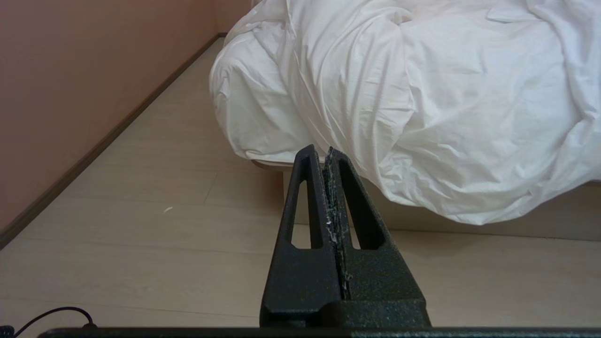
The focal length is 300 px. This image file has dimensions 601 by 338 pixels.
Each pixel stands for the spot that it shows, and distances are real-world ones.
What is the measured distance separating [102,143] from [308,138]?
1111 mm

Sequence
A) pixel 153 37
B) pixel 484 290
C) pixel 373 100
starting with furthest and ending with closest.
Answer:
pixel 153 37
pixel 484 290
pixel 373 100

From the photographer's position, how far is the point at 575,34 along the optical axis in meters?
0.645

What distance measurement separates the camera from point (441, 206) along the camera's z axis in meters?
0.699

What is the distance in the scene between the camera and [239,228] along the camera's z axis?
101.3 cm

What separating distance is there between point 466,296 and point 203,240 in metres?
0.810

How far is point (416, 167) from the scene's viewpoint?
683 mm

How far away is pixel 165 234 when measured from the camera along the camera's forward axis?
0.994m

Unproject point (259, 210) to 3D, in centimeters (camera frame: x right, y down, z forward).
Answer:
(-15.0, 14.2, 108.0)

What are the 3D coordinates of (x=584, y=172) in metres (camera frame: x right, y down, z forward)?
(0.568, 0.004, 0.600)

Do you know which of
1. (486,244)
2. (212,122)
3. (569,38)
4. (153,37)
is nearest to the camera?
(569,38)

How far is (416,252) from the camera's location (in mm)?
954

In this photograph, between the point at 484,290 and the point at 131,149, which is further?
the point at 131,149

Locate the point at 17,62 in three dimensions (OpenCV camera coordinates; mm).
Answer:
(-916, -347, 969)

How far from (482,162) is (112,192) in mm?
1219

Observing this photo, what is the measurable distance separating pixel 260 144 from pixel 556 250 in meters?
1.010

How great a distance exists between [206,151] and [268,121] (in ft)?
2.370

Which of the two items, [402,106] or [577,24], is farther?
[577,24]

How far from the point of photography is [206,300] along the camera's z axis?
0.814 metres

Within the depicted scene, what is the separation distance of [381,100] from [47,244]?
109.8cm

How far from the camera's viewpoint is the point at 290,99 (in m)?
0.696

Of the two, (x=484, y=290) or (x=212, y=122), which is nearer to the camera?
(x=484, y=290)

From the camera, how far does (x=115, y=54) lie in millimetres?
1419
